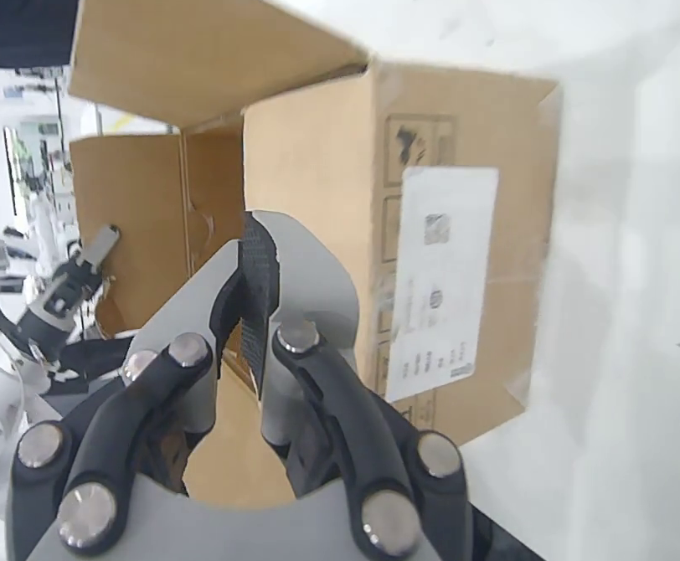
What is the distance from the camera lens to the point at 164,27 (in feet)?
0.54

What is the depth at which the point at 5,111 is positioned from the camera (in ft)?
16.20

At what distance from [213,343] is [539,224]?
0.832 ft

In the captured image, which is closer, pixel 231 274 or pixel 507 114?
pixel 231 274

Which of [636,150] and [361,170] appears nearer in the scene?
[361,170]

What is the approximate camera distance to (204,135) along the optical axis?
410mm

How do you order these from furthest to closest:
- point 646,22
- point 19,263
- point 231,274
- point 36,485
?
point 19,263 > point 646,22 > point 231,274 > point 36,485

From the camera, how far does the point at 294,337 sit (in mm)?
86

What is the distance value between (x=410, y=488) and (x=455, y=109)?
188mm

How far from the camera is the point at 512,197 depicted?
256 mm

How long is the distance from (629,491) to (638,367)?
0.08 metres

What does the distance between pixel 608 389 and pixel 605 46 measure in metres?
0.21

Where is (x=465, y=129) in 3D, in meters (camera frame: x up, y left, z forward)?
(0.077, -0.062, 0.215)

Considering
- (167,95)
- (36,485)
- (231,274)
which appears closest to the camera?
(36,485)

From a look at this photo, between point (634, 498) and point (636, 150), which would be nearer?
point (636, 150)

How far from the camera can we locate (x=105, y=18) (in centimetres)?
15.9

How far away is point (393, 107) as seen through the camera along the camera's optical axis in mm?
181

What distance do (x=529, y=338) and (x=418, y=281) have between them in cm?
13.5

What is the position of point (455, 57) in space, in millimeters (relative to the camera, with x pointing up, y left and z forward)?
(173, -90, 320)

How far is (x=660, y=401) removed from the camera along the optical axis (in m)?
0.27

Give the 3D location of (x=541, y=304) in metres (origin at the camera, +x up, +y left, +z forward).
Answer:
(-0.016, -0.137, 0.313)

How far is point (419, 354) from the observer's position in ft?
0.79

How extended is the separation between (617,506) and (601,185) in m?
0.21
